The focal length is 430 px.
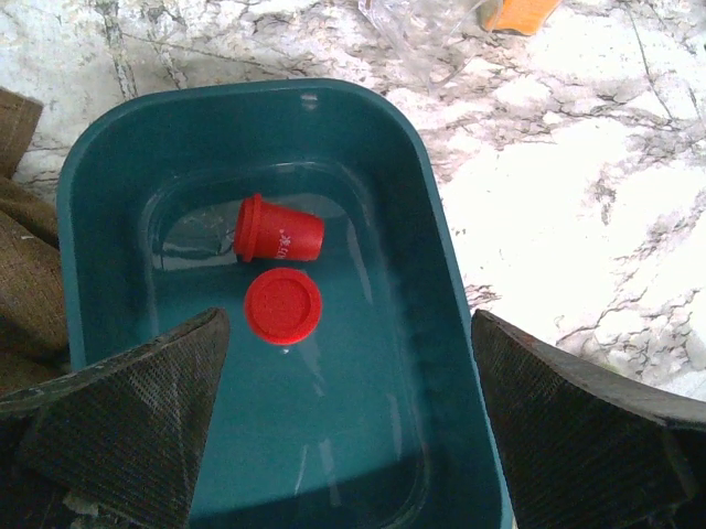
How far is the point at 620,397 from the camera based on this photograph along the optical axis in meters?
0.074

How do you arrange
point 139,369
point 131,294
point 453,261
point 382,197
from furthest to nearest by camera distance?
point 382,197
point 131,294
point 453,261
point 139,369

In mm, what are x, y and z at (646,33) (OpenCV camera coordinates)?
(231, -183, 336)

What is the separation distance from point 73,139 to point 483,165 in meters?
0.251

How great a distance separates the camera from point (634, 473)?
61mm

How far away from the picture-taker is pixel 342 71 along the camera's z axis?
0.927 ft

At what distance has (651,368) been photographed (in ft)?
0.919

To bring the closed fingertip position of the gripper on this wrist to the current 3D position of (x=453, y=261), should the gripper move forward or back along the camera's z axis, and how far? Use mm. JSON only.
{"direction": "forward", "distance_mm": 49}

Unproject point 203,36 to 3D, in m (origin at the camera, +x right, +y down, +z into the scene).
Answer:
(-0.094, -0.145, 0.271)

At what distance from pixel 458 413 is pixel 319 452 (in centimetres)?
7.9

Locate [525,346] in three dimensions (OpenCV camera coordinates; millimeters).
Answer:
(41, 19, 103)

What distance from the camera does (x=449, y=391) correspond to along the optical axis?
8.36 inches

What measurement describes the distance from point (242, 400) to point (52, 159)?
0.172 metres

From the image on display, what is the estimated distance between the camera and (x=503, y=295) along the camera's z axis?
27.2 centimetres

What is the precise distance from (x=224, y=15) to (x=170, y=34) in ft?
0.120

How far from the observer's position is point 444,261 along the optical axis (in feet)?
0.652

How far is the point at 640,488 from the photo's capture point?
6.1 centimetres

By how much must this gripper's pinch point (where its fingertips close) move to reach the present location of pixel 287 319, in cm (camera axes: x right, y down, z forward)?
(-2.4, 0.7, 5.2)

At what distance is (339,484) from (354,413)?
0.122 feet

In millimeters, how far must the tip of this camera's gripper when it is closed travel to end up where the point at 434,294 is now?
78

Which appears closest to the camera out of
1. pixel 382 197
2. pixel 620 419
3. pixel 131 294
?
pixel 620 419

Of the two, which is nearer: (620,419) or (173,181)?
(620,419)

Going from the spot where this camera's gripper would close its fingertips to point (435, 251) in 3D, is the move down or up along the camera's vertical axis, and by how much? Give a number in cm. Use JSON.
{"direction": "up", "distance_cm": 2.5}

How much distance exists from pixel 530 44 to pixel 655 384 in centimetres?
25.1

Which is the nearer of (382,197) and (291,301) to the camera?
(291,301)

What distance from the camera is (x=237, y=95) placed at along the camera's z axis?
0.199 meters

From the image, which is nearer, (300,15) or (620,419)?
(620,419)
